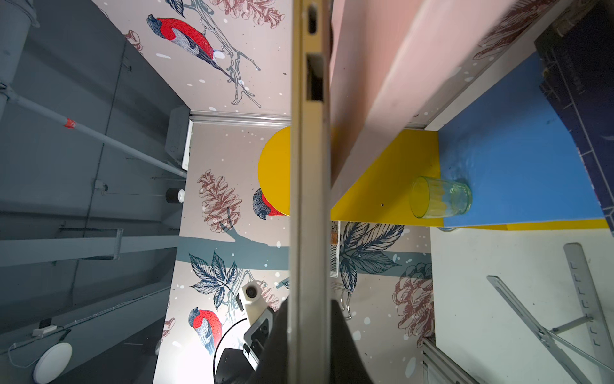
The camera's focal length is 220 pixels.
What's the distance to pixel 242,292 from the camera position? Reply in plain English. By my estimate, pixel 242,292 is 401 mm from the camera.
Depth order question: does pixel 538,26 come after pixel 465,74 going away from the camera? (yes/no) no
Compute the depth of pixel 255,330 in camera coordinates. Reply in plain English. The camera's distance to pixel 255,330 comes out to 332 mm.
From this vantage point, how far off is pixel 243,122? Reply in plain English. Along the camera's viewing axis, pixel 243,122 is 904 mm out.
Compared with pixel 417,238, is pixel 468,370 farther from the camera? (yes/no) no
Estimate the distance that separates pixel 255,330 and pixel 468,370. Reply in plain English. Measured in 3D, the distance from pixel 255,330 to pixel 468,370 is 590 mm.
